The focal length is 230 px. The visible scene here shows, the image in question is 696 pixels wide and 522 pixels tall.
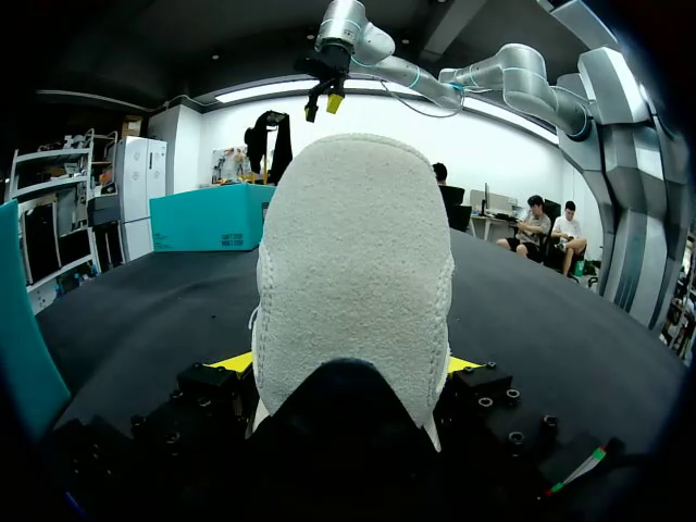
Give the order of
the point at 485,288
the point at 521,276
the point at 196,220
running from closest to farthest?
the point at 485,288
the point at 521,276
the point at 196,220

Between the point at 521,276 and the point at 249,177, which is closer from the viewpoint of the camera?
the point at 521,276

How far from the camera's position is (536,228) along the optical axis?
2.014 meters

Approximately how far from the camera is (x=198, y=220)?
1.372 ft

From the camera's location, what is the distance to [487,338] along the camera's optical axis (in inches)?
6.44

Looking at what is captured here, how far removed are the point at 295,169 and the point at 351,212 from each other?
0.024 m

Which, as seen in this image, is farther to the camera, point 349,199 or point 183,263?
point 183,263

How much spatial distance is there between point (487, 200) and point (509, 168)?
3.068ft

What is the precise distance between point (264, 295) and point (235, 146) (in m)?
3.805

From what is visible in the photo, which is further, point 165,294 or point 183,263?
point 183,263

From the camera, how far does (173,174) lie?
2395mm

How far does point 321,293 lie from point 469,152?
3.831m

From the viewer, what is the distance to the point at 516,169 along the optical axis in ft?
9.458

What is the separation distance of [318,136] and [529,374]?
3391mm

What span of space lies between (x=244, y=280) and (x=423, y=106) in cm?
371.0

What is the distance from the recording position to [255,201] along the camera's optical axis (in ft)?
1.494

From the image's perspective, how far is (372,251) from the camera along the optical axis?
62mm

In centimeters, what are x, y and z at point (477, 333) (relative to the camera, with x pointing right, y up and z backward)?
(11.6, -5.9, -17.3)

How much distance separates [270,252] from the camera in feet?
0.216

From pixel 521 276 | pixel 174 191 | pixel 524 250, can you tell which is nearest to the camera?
pixel 521 276

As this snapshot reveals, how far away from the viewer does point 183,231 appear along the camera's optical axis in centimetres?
42.4

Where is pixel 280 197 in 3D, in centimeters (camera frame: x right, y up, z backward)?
(-2.1, 2.1, -6.7)

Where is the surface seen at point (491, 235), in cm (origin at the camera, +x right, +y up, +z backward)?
(209.0, 44.7, -282.5)
